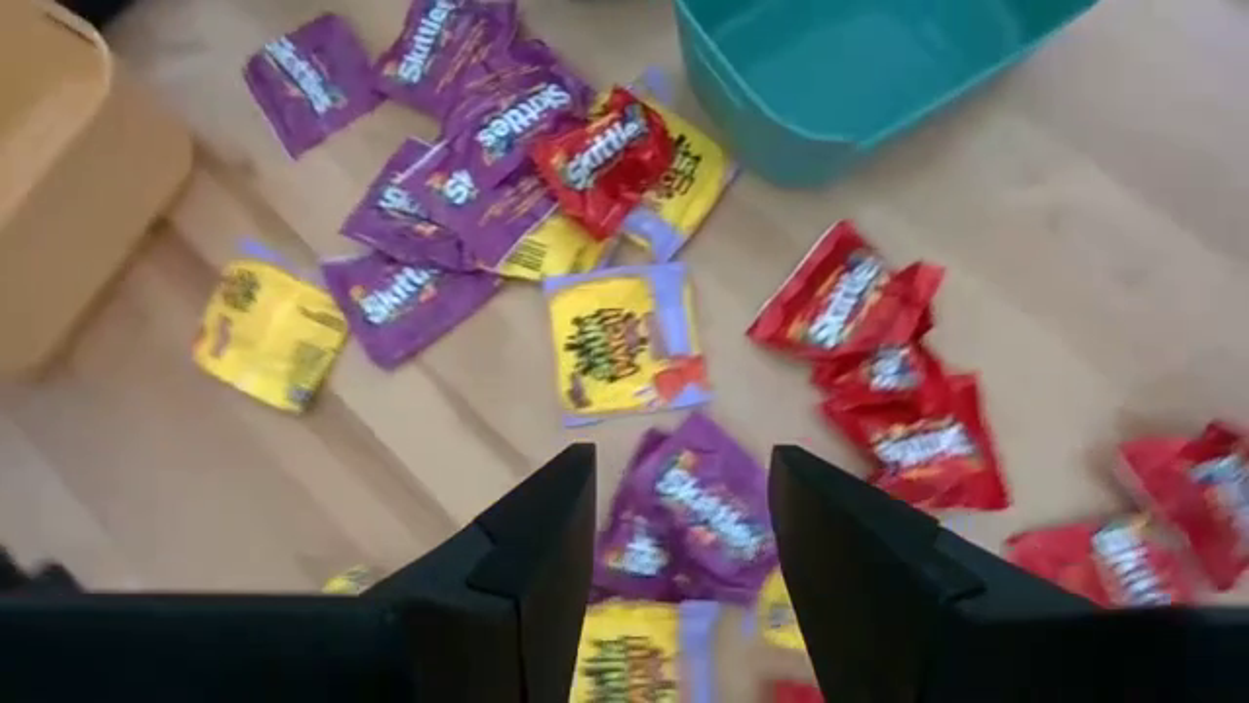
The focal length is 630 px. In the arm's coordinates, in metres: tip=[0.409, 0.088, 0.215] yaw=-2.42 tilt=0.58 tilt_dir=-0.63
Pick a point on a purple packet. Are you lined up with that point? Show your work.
Purple packet: at (707, 496)
Spot straight below the gripper: (704, 478)
Error right in the picture ~ 0.002 m
Error up in the picture ~ -0.008 m
Picture right, in the arm's axes = (cos(yaw), sin(yaw)) = (cos(-2.42), sin(-2.42)) = (-0.751, -0.661)
Picture up, in the arm's axes = (-sin(yaw), cos(yaw)) = (0.661, -0.751)
Move = error right * picture right + error up * picture up = 0.002 * (-0.751, -0.661) + (-0.008) * (0.661, -0.751) = (-0.007, 0.005) m
Goal = tip + move = (0.409, 0.088) + (-0.007, 0.005) = (0.402, 0.093) m
Length of the move = sqrt((-0.007)**2 + 0.005**2) = 0.009 m
Lined up (within 0.02 m)? 0.009 < 0.02, so yes
